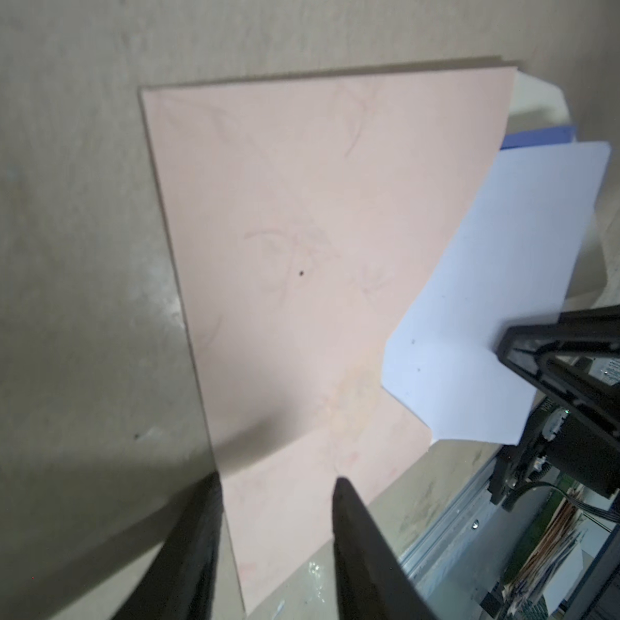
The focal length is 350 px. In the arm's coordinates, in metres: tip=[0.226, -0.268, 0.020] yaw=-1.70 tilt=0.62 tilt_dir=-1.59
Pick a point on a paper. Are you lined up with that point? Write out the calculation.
Paper: at (499, 280)
Spot straight below the gripper: (248, 470)
Offset right in the picture: about 0.100 m
Offset up in the picture: about 0.040 m
Picture right, in the arm's axes = (cos(yaw), sin(yaw)) = (cos(-1.70), sin(-1.70)) = (-0.129, -0.992)
Picture up, in the arm's axes = (-sin(yaw), cos(yaw)) = (0.992, -0.129)
Move = offset right * picture right + offset up * picture up = 0.100 * (-0.129, -0.992) + 0.040 * (0.992, -0.129) = (0.027, -0.104) m
New position = tip + move = (0.226, -0.268) + (0.027, -0.104) = (0.253, -0.372) m
Distance to move = sqrt(0.027^2 + (-0.104)^2) = 0.107 m
Lined up (within 0.02 m)? 0.107 >= 0.02, so no
